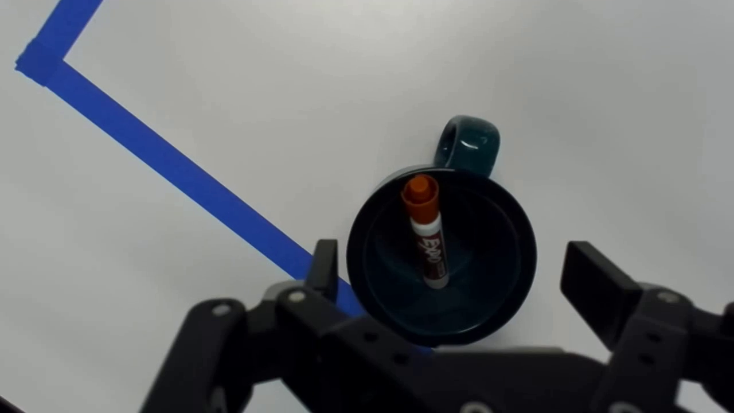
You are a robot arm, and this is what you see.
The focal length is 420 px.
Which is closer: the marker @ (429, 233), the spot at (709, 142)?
Going with the marker @ (429, 233).
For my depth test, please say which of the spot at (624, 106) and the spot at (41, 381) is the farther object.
The spot at (41, 381) is farther.
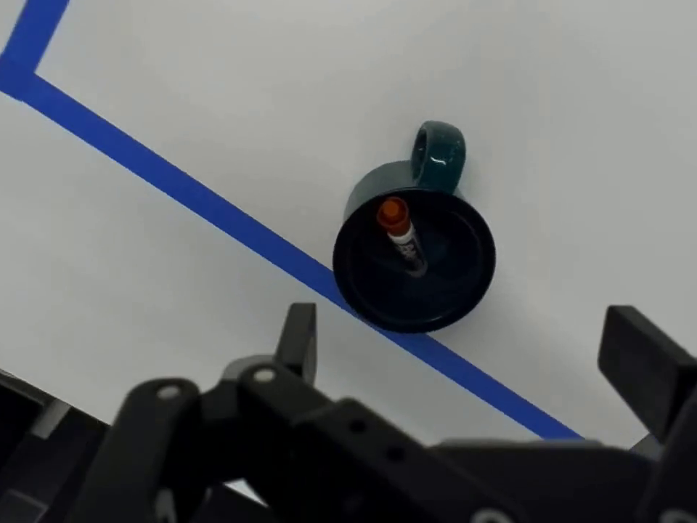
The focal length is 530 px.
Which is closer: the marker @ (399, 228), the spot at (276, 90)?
Going with the marker @ (399, 228).
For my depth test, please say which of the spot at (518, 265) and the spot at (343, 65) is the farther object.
The spot at (518, 265) is farther.
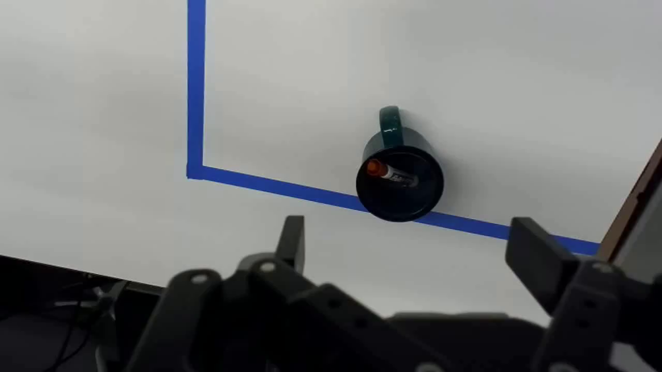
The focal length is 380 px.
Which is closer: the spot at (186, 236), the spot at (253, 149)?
Going with the spot at (253, 149).
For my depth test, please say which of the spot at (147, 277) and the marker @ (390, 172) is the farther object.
The spot at (147, 277) is farther.
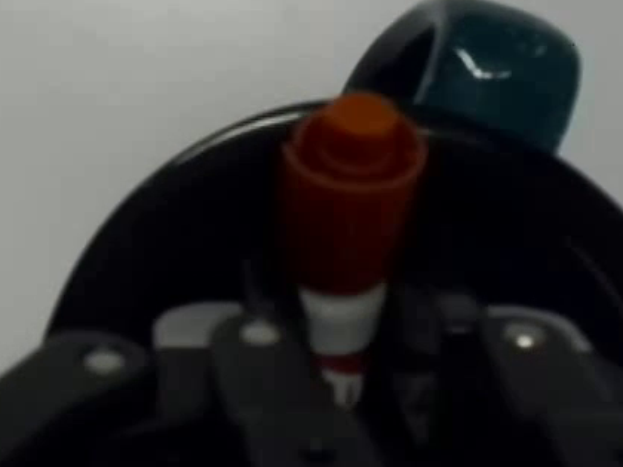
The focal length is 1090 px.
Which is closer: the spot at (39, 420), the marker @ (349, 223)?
Going with the spot at (39, 420).
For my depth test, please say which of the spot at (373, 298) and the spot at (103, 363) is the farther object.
The spot at (373, 298) is farther.
